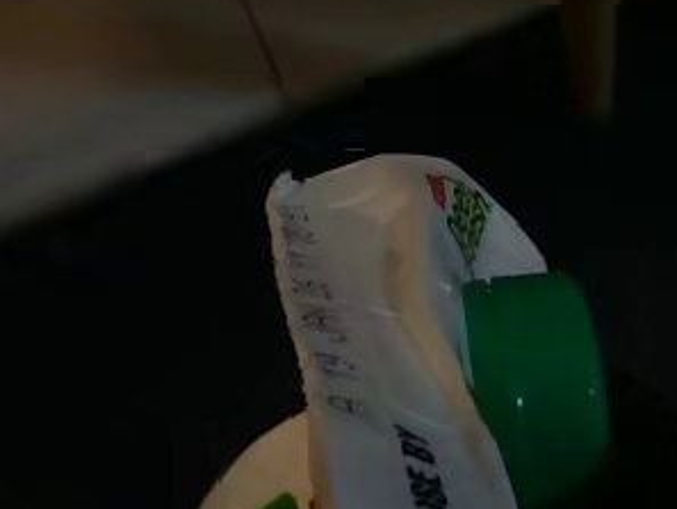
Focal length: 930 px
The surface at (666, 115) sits 27 inches from the camera.
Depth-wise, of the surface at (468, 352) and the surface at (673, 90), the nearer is the surface at (468, 352).
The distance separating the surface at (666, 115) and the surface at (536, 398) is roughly 26 inches.
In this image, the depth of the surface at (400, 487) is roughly 3 inches.
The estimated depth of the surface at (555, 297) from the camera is 3 inches.
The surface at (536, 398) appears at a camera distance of 3 inches.
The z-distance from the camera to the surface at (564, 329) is 3 inches.
